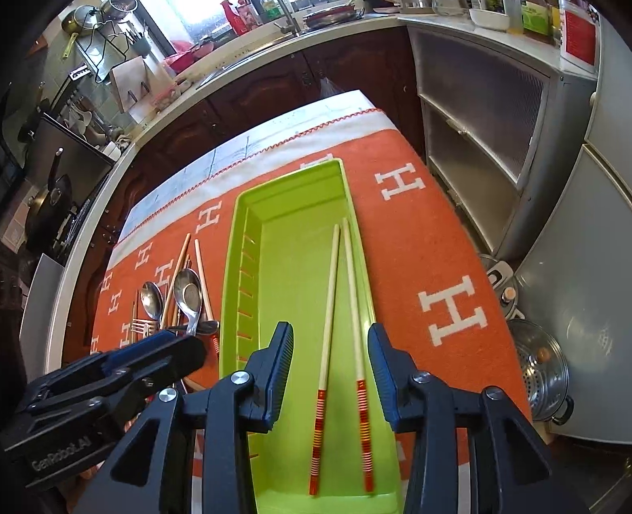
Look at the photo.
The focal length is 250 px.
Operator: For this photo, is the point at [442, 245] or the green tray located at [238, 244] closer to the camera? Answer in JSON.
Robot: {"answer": "point at [442, 245]"}
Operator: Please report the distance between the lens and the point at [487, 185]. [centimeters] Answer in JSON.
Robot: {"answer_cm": 57.6}
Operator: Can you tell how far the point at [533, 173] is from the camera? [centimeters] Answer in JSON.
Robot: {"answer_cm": 35.6}
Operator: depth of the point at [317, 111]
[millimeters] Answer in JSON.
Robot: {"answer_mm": 413}
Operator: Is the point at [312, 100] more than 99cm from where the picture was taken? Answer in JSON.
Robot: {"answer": false}
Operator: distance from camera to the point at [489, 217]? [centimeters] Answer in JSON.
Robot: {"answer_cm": 62.3}
